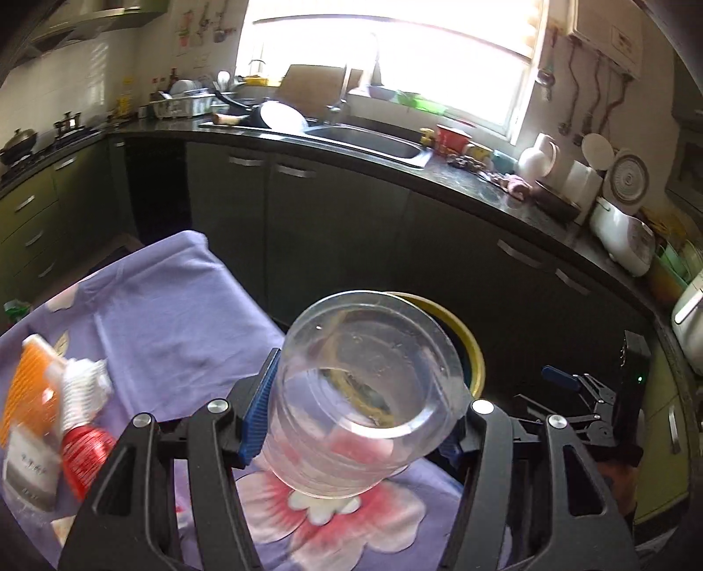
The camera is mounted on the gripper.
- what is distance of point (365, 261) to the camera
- 77.8 centimeters
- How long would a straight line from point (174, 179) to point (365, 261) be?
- 86.9 centimeters
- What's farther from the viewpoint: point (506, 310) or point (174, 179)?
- point (174, 179)
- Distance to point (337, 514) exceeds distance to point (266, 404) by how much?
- 7.6 centimeters
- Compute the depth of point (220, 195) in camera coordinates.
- 84.3 centimeters
